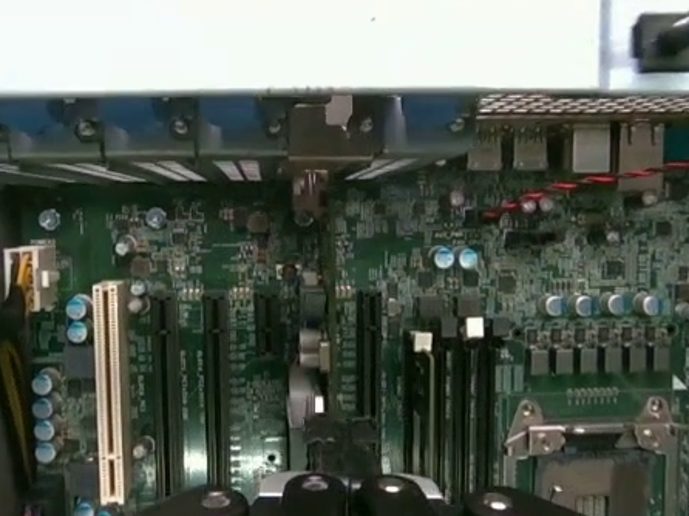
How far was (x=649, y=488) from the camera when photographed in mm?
268

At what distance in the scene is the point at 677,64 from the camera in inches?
3.99

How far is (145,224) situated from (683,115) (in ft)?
0.66

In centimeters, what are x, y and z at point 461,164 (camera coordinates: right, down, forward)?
(4.5, -3.6, 24.1)

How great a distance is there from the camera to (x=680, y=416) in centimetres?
26.8

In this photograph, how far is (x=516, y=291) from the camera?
0.839 ft

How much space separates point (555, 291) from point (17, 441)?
22.3 cm

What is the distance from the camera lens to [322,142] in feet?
0.44

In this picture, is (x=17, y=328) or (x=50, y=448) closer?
(x=17, y=328)

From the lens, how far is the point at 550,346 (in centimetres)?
25.9

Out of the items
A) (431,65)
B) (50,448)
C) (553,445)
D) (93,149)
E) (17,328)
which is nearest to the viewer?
(431,65)

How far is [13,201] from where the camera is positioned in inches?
9.00

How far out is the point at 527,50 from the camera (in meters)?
0.10

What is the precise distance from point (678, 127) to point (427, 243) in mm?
108

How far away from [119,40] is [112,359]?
0.17m

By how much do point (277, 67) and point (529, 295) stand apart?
0.19 metres

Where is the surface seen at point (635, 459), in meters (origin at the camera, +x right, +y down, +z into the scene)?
(0.123, 0.085, 0.266)

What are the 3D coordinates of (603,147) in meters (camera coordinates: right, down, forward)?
(0.094, -0.040, 0.228)

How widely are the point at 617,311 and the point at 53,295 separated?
0.743 feet

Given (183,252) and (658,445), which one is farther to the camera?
(658,445)

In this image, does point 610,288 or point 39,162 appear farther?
point 610,288

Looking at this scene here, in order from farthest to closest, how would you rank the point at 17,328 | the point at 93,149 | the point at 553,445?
the point at 553,445 → the point at 17,328 → the point at 93,149

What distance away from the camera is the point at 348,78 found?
93 mm
